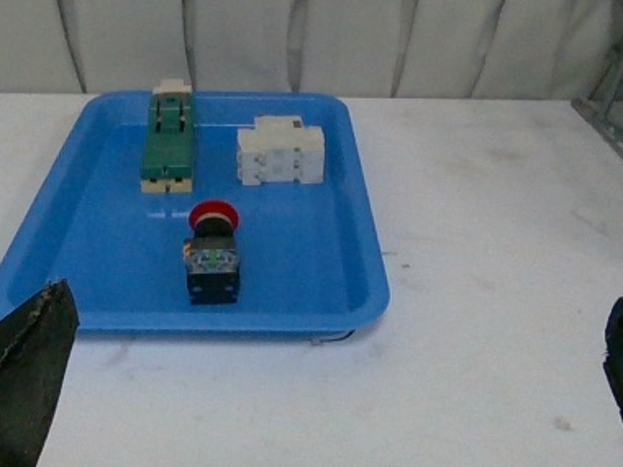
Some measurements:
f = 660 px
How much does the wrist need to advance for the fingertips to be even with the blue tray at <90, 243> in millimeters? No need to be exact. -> Something like 337 mm.
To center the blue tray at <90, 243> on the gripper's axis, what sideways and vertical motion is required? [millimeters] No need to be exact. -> Move the gripper 150 mm to the left and 252 mm down.
